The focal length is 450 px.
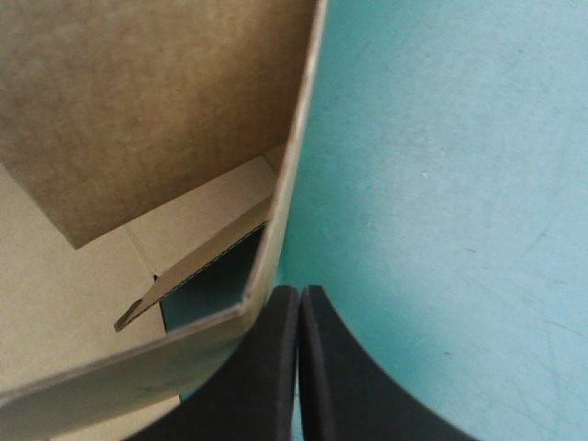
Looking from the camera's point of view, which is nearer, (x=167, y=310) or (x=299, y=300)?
(x=299, y=300)

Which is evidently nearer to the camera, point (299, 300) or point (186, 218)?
point (299, 300)

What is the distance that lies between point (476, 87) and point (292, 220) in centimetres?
13.3

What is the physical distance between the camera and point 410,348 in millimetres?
243

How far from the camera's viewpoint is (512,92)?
263 millimetres

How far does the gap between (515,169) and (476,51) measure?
0.245 ft

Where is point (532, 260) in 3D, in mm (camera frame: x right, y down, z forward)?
(126, 32, 242)

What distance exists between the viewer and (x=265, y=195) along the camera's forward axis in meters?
0.275

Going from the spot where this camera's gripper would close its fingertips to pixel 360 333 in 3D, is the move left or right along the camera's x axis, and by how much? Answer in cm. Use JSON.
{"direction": "right", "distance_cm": 3.5}

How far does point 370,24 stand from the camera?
0.943 feet

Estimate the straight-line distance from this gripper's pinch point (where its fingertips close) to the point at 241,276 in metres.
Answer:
0.147

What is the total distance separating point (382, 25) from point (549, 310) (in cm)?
18.9

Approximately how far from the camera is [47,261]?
294mm

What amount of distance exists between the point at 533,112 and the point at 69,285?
29.6 centimetres

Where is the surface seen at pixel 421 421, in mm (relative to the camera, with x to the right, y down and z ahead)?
(18, 31, 64)

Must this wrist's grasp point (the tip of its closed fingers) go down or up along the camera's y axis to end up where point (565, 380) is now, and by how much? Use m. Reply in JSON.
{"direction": "down", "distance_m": 0.058}

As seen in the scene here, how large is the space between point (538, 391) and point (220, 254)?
179 millimetres

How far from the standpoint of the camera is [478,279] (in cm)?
24.5

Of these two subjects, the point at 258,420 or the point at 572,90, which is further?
the point at 572,90

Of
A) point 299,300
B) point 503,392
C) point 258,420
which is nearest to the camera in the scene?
point 258,420

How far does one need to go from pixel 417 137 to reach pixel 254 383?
21.9 cm

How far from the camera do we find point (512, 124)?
26.0 centimetres

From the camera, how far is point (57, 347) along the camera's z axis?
0.916 ft

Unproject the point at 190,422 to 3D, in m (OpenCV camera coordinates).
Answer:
(-0.014, 0.030, 0.062)

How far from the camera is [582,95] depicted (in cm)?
25.6

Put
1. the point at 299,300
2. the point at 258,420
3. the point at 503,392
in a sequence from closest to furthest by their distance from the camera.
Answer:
the point at 258,420 < the point at 299,300 < the point at 503,392

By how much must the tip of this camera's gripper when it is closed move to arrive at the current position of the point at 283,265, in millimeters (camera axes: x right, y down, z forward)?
(-7, 6, 142)
